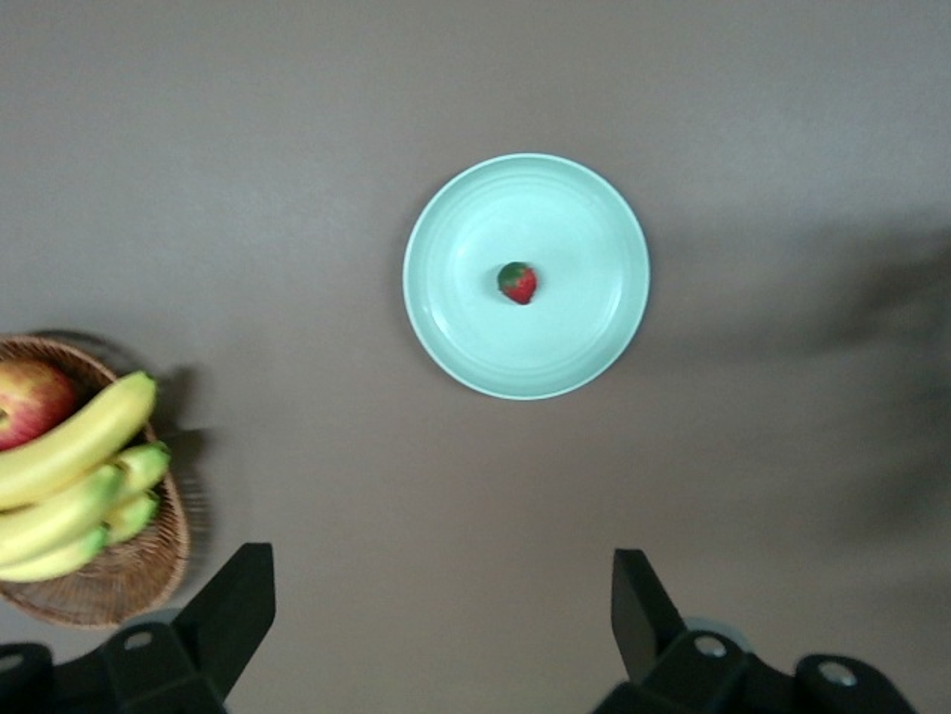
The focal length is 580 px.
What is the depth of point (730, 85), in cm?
45.9
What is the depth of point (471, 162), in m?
0.47
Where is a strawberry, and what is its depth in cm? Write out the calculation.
Location: (516, 278)
Opposite edges: (501, 269), (534, 292)
Size in the image = sqrt((534 - 501)^2 + (292 - 269)^2) = 40 px
True size ≈ 3.2 cm
Depth = focal length * true size / size in the image = 580 * 3.2 / 40 = 46.4 cm
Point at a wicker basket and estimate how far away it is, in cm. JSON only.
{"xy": [134, 576], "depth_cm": 53.9}
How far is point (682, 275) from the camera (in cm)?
49.2
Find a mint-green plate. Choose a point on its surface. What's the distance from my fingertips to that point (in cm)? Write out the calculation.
Where the fingertips would meet: at (444, 581), depth ≈ 16.4 cm
Mint-green plate: at (537, 208), depth ≈ 47.2 cm
Forward = object depth - fingertip depth = 47.2 - 16.4 = 30.8 cm
Right of the fingertips ≈ 5.7 cm
Down from the fingertips ≈ -18.9 cm
Straight-line distance = sqrt(forward^2 + right^2 + down^2) = sqrt(30.8^2 + 5.7^2 + (-18.9)^2) = 36.6 cm
